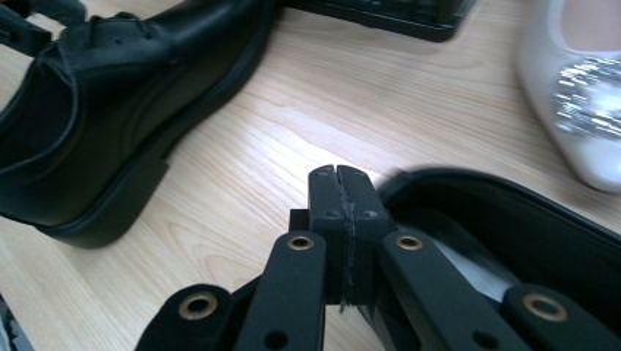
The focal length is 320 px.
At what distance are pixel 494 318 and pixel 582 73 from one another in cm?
17.6

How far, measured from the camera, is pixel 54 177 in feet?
0.641

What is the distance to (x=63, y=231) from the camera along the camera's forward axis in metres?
0.224

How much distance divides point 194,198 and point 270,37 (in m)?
0.168

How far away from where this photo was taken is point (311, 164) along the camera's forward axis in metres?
0.234

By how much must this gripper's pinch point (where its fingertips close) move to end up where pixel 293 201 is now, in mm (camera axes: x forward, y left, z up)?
(113, 20, -12)

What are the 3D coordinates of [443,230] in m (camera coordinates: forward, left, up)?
(0.186, -0.078, -0.032)

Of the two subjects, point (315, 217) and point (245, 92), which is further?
point (245, 92)

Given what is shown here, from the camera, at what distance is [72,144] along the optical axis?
0.193 meters

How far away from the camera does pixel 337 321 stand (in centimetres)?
18.5

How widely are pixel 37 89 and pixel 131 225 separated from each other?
118 mm

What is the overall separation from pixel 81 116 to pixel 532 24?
0.284 metres

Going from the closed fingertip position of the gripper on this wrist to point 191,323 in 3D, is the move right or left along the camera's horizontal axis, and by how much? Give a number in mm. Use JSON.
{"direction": "left", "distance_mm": 29}

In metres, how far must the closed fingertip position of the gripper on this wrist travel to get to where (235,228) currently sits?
0.136

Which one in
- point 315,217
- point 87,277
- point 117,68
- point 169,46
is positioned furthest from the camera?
point 87,277

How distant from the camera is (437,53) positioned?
0.245 metres

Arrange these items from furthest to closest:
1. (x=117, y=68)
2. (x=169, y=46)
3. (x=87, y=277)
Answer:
(x=87, y=277)
(x=169, y=46)
(x=117, y=68)

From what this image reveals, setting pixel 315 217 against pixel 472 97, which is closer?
pixel 315 217

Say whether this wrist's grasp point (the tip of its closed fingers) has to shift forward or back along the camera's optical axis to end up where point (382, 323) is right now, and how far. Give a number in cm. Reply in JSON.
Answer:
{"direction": "back", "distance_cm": 3.9}

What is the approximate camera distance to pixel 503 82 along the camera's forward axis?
22.0 cm

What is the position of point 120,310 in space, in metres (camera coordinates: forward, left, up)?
(0.226, 0.135, -0.097)

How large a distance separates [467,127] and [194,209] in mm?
206

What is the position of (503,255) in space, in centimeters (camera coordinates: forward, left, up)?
(17.1, -10.5, -4.3)

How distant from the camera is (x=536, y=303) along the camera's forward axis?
0.057m

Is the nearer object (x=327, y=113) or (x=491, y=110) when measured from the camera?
(x=491, y=110)

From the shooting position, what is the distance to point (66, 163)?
19.6 centimetres

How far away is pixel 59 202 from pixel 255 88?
167 millimetres
